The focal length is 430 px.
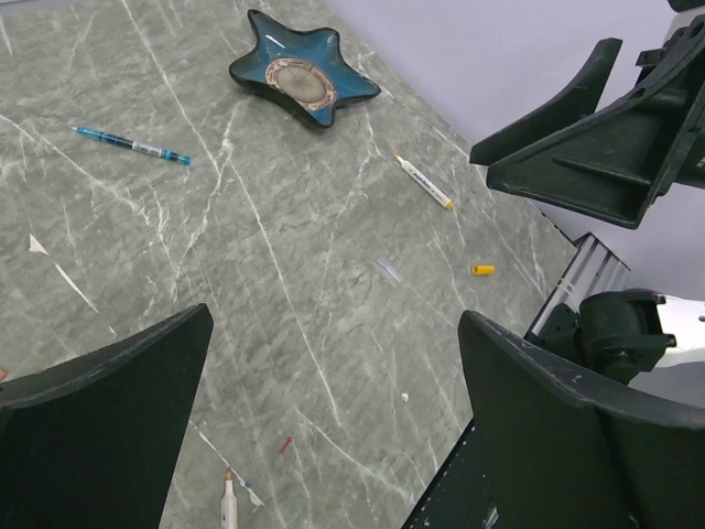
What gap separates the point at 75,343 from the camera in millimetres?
365

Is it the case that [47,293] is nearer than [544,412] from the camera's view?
No

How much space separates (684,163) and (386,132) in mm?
458

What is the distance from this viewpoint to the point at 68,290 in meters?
0.383

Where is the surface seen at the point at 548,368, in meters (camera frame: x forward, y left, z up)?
(0.092, -0.042, -0.022)

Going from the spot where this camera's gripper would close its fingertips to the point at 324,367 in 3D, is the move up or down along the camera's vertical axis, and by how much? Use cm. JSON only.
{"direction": "down", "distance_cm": 8.5}

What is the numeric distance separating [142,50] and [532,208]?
0.616 m

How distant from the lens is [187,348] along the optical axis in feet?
0.423

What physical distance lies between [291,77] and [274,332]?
15.13 inches

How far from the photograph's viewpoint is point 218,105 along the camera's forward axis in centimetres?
55.3

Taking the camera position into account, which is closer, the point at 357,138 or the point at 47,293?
the point at 47,293

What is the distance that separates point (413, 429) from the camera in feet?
1.466

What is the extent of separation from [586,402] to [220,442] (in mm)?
361

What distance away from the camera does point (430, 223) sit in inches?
23.57

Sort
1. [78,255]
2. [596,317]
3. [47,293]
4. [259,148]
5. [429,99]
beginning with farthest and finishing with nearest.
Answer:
[429,99]
[259,148]
[596,317]
[78,255]
[47,293]

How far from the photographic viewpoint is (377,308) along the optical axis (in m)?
0.500

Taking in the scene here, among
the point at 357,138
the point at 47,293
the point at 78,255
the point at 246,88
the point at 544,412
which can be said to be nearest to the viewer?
the point at 544,412

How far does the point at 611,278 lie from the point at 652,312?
0.282 m

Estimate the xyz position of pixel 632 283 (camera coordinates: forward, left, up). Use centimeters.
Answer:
(71.3, -47.1, -2.7)

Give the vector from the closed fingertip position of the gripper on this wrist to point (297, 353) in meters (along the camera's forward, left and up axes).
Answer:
(0.288, 0.048, -0.069)

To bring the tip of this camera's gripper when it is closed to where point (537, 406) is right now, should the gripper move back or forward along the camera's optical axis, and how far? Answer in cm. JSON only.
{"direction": "back", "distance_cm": 6.4}

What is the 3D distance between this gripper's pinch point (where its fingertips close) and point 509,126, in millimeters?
238

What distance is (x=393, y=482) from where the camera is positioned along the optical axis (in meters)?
0.413

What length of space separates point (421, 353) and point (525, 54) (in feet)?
1.593

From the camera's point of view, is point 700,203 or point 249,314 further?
point 700,203

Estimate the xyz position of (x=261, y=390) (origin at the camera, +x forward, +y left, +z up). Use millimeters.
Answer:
(406, 84, -116)

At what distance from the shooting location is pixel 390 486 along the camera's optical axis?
41.0 centimetres
